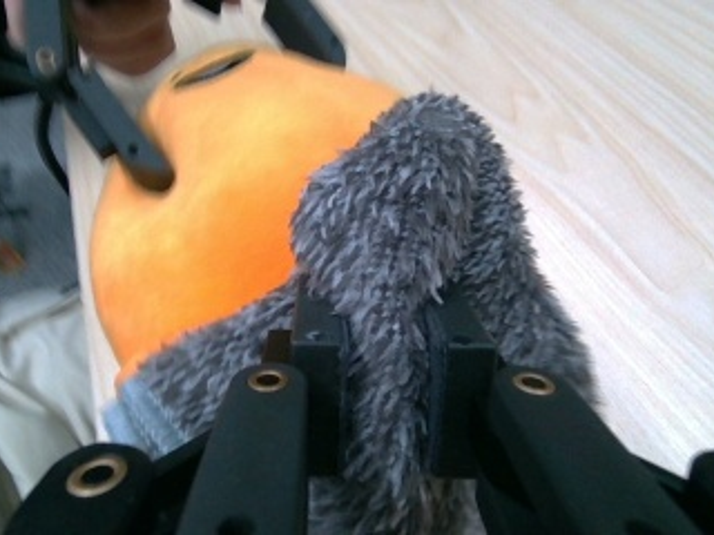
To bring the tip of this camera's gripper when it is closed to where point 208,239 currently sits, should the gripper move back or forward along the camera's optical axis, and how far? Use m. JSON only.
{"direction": "forward", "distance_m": 0.025}

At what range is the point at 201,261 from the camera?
5.44 inches

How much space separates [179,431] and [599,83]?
0.915 ft

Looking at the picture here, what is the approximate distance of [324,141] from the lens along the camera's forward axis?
143 mm

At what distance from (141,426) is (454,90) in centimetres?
24.8

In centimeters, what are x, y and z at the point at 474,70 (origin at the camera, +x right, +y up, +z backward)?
(6.7, 11.5, -28.6)

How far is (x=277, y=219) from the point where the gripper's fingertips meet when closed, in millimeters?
41

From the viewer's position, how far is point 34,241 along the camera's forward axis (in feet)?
3.783

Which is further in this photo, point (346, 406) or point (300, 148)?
point (300, 148)

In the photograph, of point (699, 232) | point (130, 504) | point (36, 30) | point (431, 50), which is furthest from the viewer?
point (431, 50)

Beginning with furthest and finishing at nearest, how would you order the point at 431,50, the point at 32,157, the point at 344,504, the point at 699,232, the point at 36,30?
the point at 32,157
the point at 431,50
the point at 699,232
the point at 36,30
the point at 344,504

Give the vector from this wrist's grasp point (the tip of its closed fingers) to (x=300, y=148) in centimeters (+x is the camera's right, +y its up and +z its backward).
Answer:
(-1.8, 4.2, -2.9)

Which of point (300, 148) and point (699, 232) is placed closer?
point (300, 148)

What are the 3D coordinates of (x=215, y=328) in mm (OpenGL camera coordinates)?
(-29, -12, -96)

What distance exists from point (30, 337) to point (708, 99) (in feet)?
1.409

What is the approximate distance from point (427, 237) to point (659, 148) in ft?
0.680

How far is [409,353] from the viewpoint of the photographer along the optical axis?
0.082 metres

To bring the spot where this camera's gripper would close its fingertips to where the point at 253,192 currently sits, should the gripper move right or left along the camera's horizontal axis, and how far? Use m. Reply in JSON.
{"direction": "left", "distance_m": 0.031}

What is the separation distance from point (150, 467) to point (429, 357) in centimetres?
4.6

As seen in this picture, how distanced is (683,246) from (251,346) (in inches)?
7.72

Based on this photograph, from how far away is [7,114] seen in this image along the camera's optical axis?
145.6cm

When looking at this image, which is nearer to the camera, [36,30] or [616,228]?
[36,30]

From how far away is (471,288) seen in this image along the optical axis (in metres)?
0.096

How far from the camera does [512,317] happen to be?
0.315 ft

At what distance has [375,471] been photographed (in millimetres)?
77

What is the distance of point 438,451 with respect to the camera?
0.078 meters

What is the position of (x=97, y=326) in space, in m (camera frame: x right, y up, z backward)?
(-0.115, -0.026, -0.207)
